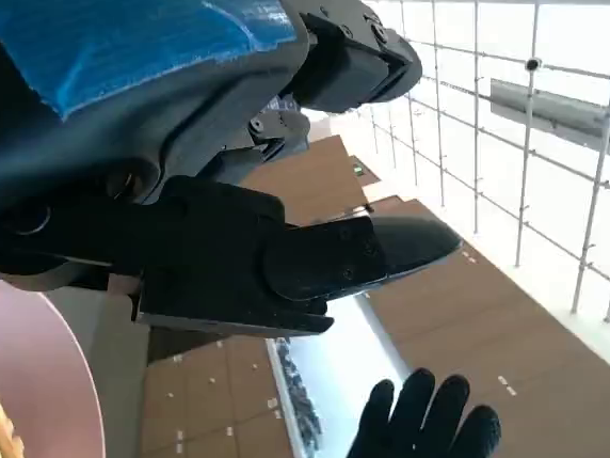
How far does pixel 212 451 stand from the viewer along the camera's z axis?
2.143 metres

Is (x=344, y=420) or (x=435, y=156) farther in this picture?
(x=435, y=156)

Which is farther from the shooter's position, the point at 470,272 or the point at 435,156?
the point at 435,156

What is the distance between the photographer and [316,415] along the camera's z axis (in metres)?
2.403

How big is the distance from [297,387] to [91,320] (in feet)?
4.140

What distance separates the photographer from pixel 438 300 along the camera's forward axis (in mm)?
2587

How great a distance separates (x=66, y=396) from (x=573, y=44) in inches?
113.17

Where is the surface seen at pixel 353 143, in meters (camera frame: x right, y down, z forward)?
(0.586, -1.034, 5.107)

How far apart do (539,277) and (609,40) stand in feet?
4.936

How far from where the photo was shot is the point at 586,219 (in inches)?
102.64

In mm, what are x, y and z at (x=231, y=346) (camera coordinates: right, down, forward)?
(-482, 774, 2734)

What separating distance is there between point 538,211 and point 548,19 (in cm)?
123.1

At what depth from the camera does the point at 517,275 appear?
2.967 m

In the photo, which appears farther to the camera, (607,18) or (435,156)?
(435,156)

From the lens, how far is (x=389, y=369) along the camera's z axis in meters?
2.561

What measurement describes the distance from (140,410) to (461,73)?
3.308m

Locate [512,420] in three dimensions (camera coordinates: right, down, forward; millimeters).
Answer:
(930, 857, 1879)

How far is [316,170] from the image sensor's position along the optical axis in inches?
169.29

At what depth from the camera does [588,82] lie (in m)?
2.335

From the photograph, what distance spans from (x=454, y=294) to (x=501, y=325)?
1.126 ft

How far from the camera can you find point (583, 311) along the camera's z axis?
8.589 feet

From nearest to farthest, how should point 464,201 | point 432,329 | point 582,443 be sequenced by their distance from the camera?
point 582,443 → point 432,329 → point 464,201

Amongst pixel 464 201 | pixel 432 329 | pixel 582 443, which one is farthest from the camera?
pixel 464 201
